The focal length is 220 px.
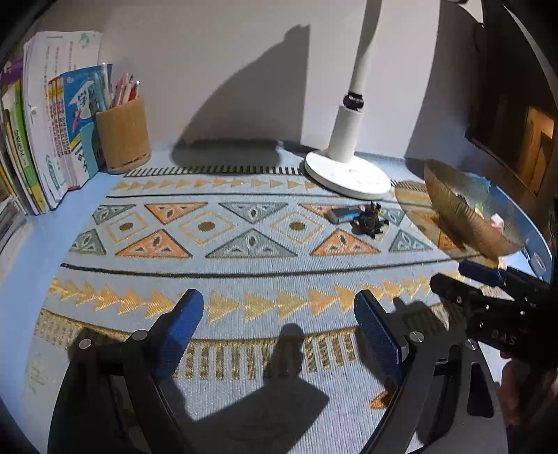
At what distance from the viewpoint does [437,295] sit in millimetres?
180

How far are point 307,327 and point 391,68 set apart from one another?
48.1cm

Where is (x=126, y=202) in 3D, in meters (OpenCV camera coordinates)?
(-0.201, -0.041, 0.234)

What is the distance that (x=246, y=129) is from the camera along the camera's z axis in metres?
0.378

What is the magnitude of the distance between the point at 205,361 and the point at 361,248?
188mm

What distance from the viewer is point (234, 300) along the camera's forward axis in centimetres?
16.1

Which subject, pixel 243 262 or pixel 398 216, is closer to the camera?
pixel 243 262

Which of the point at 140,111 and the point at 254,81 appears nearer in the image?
the point at 140,111

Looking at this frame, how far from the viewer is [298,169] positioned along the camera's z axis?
1.139ft

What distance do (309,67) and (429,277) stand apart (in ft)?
1.266

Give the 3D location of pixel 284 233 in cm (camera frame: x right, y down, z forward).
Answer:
(0.8, 0.0, 22.6)

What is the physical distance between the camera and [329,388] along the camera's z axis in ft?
0.377

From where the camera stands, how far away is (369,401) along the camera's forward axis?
0.106 m

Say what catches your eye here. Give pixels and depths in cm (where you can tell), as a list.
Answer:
- ribbed amber glass bowl [457, 213]
- patterned mat [243, 244]: 20.8 cm
- pencil cup [121, 134]: 25.5 cm

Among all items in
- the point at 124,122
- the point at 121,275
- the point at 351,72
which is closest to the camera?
the point at 121,275

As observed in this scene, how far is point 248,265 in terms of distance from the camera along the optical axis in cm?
18.8

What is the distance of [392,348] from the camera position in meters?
0.065

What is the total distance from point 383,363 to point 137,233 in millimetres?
240
